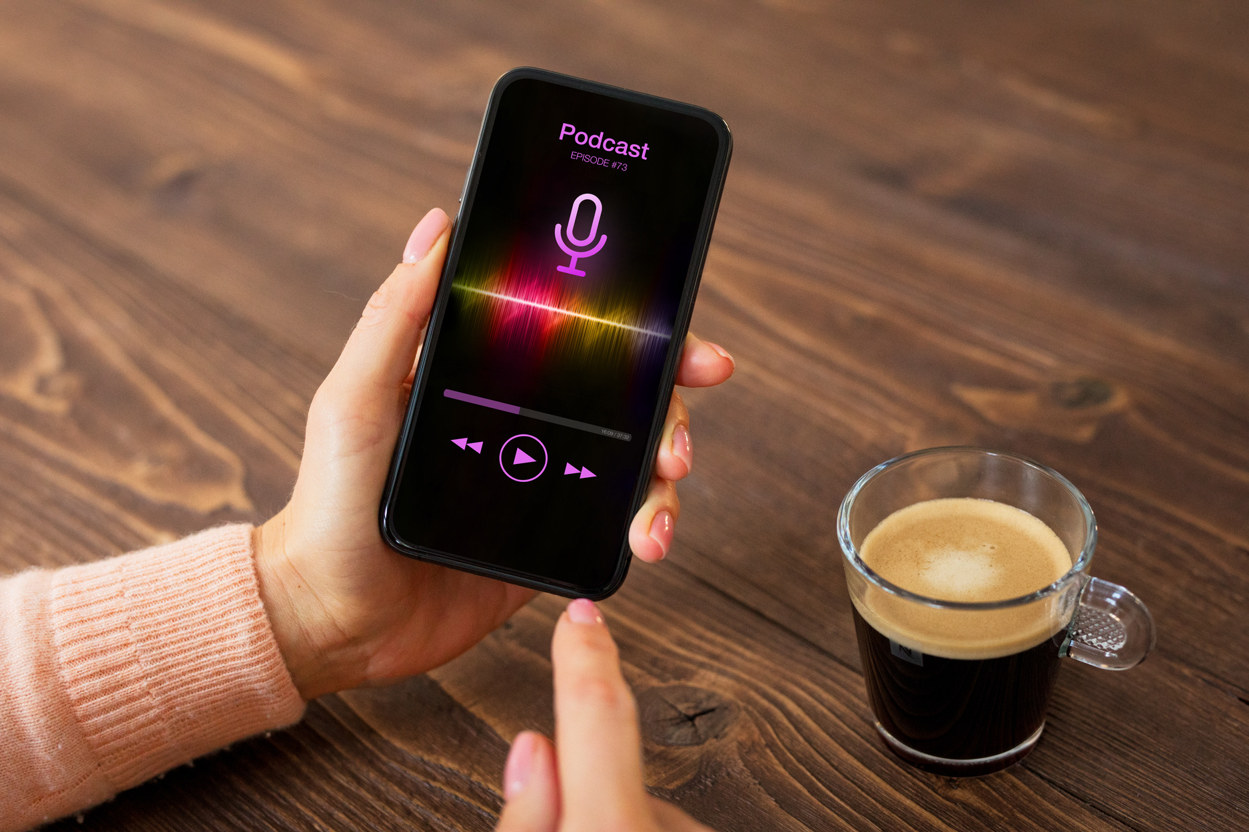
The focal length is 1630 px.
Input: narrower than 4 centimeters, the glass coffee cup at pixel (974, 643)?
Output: no
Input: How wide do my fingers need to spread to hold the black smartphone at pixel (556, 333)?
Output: around 7.6 centimeters
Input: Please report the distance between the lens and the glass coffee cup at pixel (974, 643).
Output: around 43.7 centimeters
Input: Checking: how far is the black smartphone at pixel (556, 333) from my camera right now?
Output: around 49.8 centimeters
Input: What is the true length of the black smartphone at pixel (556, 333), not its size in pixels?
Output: around 15.4 centimeters
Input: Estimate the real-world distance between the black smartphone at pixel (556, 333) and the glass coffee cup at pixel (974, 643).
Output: around 15.6 centimeters
